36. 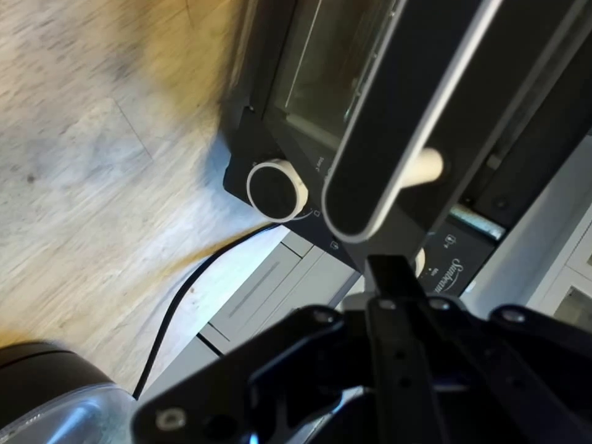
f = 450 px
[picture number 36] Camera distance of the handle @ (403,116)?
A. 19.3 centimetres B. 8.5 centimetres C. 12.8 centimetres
C.

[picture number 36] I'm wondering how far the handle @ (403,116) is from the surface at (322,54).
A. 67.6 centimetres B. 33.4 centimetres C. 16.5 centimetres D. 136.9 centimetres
C.

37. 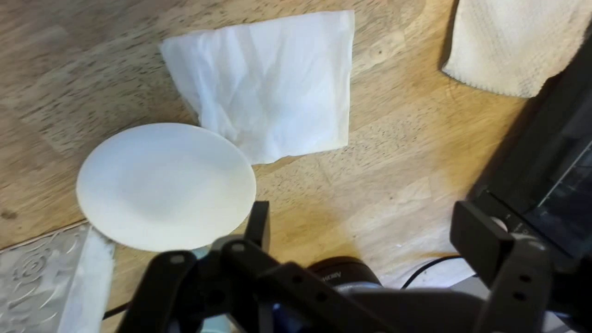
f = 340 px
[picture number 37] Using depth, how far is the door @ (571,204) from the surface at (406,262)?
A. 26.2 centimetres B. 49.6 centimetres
A.

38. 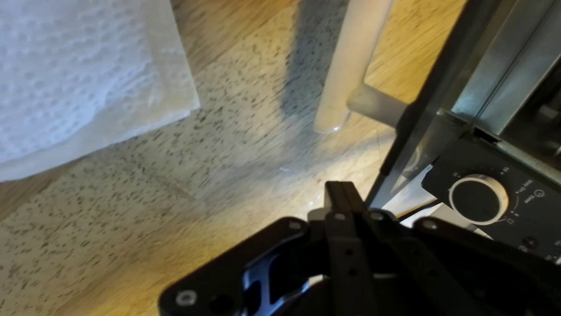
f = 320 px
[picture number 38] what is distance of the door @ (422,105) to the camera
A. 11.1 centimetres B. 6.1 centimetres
A.

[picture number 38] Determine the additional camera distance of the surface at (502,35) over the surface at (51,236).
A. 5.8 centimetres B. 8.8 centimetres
B.

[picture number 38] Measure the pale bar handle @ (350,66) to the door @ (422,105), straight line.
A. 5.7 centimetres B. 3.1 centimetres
B.

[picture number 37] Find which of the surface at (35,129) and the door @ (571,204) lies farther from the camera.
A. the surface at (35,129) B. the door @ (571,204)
B.

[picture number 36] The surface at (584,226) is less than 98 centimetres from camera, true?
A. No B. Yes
A.

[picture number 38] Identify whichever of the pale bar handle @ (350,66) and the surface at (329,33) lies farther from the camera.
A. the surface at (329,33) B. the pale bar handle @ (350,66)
A.

